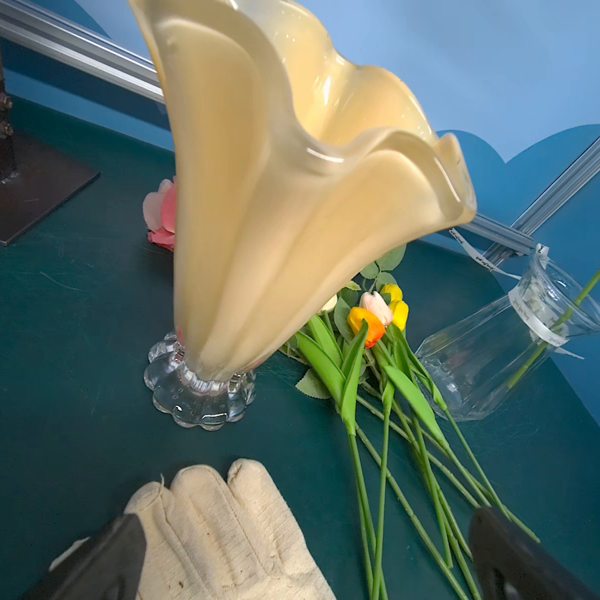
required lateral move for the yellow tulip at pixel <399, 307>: right
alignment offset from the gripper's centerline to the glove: 0.051 meters to the left, 0.121 meters down
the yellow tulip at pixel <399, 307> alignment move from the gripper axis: 0.109 meters to the right, 0.081 meters down
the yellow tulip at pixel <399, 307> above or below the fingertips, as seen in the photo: above
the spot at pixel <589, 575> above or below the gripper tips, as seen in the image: below
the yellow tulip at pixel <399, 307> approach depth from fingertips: 0.302 meters
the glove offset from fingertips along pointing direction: 0.066 meters
